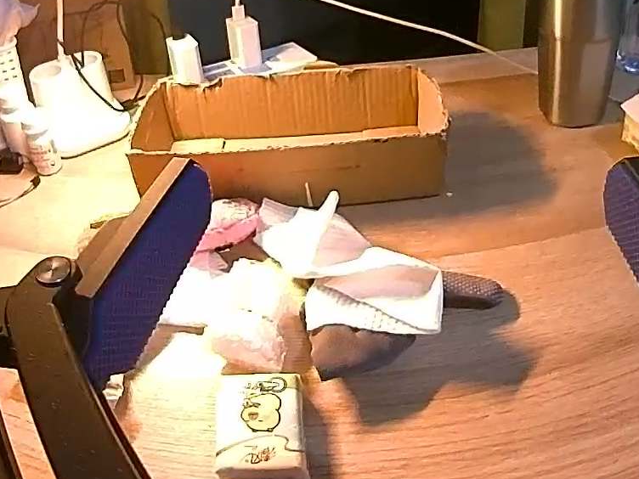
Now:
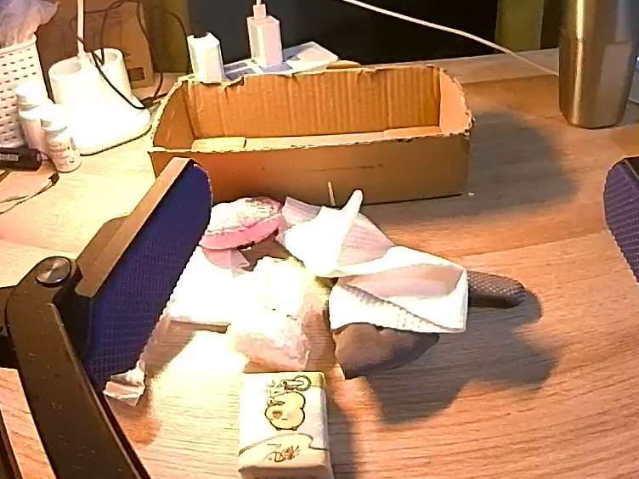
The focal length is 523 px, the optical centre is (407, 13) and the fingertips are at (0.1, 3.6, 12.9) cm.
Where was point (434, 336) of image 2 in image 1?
[410, 338]
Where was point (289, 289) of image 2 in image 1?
[265, 290]
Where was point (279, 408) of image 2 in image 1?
[255, 410]
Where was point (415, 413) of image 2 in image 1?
[392, 415]
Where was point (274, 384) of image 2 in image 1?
[249, 385]
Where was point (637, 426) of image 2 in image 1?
[617, 428]
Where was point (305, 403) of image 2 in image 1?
[281, 404]
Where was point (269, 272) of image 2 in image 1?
[246, 273]
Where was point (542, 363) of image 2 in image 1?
[520, 365]
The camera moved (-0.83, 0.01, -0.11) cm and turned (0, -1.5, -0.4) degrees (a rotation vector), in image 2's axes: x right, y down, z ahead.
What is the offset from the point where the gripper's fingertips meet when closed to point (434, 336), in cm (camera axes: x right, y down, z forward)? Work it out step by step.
In image 1: (410, 338)
Lens distortion: too large to triangulate
Estimated depth ≈ 26.6 cm
Right of the camera ≈ 1.6 cm
Down from the camera ≈ 19.1 cm
Offset = (right, down, depth) - fingertips = (1.6, 19.1, 26.6) - (0.1, 3.6, 12.9) = (1.5, 15.5, 13.7) cm
Would the fingertips close on that exact spot? no
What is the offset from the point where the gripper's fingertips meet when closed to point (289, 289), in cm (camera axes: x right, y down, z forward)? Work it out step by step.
In image 1: (265, 290)
Lens distortion: too large to triangulate
Estimated depth ≈ 28.5 cm
Right of the camera ≈ -7.3 cm
Down from the camera ≈ 17.0 cm
Offset = (right, down, depth) - fingertips = (-7.3, 17.0, 28.5) - (0.1, 3.6, 12.9) = (-7.4, 13.4, 15.6) cm
Would the fingertips close on that exact spot? no
